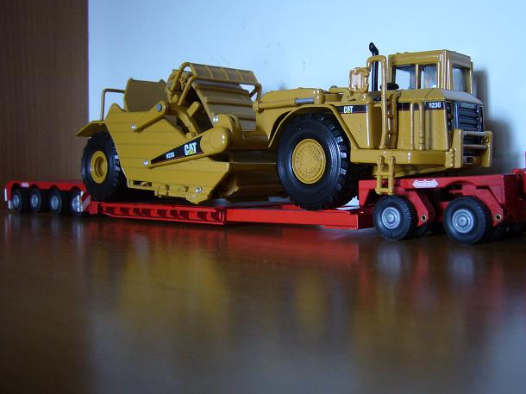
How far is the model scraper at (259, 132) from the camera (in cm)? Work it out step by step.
Opposite edges: (82, 156), (491, 132)
True span ≈ 22.2 cm
Span in pixels = √((491 - 82)² + (156 - 132)²) = 410 px
Focal length ≈ 610 px
Depth = focal length · true span / span in pixels = 610 · 22.2 / 410 = 33.0 cm
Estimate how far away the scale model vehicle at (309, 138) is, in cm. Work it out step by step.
Opposite edges: (81, 154), (489, 132)
True span ≈ 22.1 cm
Span in pixels = √((489 - 81)² + (154 - 132)²) = 409 px
Depth = focal length · true span / span in pixels = 610 · 22.1 / 409 = 33.0 cm
